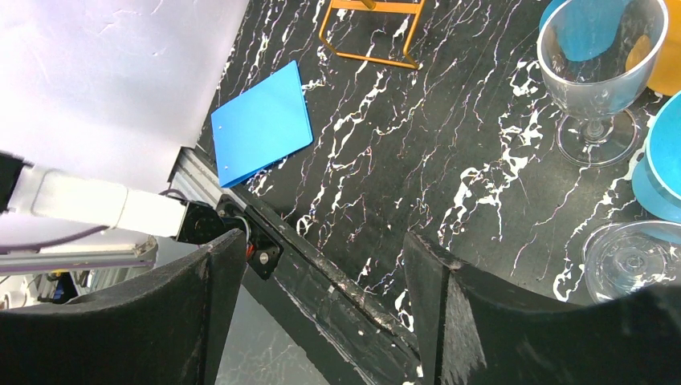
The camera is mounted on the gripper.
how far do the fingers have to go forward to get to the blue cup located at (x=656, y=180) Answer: About 46 mm
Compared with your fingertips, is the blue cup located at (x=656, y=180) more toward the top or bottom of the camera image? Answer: Top
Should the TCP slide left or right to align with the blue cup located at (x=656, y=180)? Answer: Right
